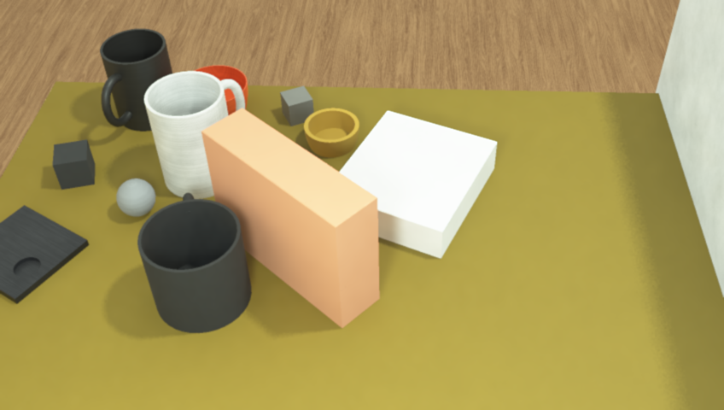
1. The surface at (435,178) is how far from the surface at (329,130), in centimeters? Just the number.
18
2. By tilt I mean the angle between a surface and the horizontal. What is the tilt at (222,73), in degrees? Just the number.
86
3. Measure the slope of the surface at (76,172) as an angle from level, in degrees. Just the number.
90
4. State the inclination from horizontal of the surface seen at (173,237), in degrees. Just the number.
90
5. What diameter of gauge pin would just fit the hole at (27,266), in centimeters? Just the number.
3
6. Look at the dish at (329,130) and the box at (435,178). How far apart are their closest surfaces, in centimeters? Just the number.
2
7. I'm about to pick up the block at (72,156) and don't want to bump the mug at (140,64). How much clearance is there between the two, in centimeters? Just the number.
3
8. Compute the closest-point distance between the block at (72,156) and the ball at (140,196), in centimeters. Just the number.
5
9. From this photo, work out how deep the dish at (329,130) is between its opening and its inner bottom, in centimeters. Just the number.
2
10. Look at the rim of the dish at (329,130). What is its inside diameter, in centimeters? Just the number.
5
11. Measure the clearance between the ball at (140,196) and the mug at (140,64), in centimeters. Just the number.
10
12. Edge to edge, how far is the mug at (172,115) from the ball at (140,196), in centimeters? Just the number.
2
